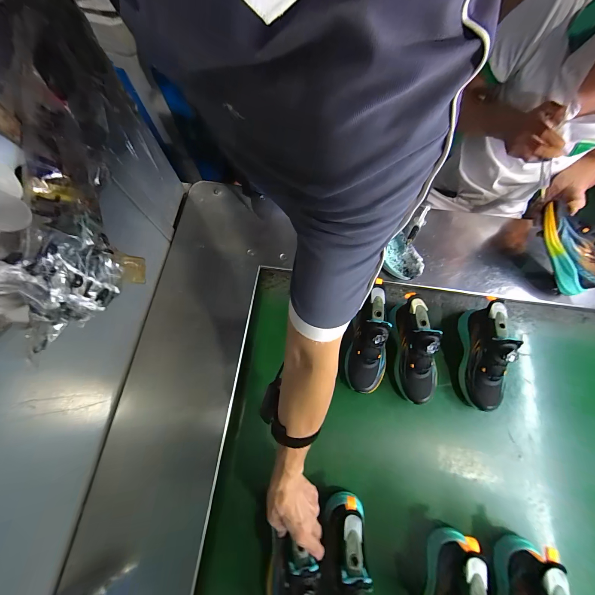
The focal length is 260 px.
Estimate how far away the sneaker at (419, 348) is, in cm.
57.2
